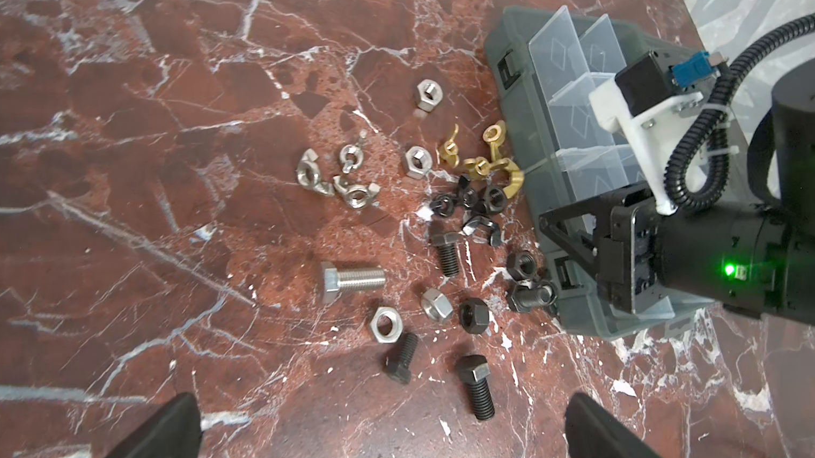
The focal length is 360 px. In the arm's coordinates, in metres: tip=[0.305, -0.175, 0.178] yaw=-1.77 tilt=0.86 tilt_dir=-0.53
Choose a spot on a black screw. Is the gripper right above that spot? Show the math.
Black screw: at (397, 367)
Where the gripper would land: (292, 375)
Offset right in the image ~ 0.069 m
Offset up in the image ~ 0.004 m
Image right, in the arm's axes = (cos(yaw), sin(yaw)) = (cos(-1.77), sin(-1.77)) = (-0.198, -0.980)
Image up, in the arm's axes = (-sin(yaw), cos(yaw)) = (0.980, -0.198)
Move = offset right * image right + offset up * image up = 0.069 * (-0.198, -0.980) + 0.004 * (0.980, -0.198) = (-0.010, -0.068) m
Target = tip + move = (0.305, -0.175) + (-0.010, -0.068) = (0.295, -0.243) m
Length of the move = sqrt((-0.010)**2 + (-0.068)**2) = 0.069 m
Lined up (within 0.02 m)? 0.069 >= 0.02, so no
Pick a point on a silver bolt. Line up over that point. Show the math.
Silver bolt: at (354, 280)
Where the gripper would land: (292, 375)
Offset right in the image ~ 0.036 m
Offset up in the image ~ 0.058 m
Image right, in the arm's axes = (cos(yaw), sin(yaw)) = (cos(-1.77), sin(-1.77)) = (-0.198, -0.980)
Image up, in the arm's axes = (-sin(yaw), cos(yaw)) = (0.980, -0.198)
Move = offset right * image right + offset up * image up = 0.036 * (-0.198, -0.980) + 0.058 * (0.980, -0.198) = (0.050, -0.047) m
Target = tip + move = (0.305, -0.175) + (0.050, -0.047) = (0.355, -0.222) m
Length of the move = sqrt(0.050**2 + (-0.047)**2) = 0.069 m
Lined up before moving (within 0.02 m)? 0.069 >= 0.02, so no
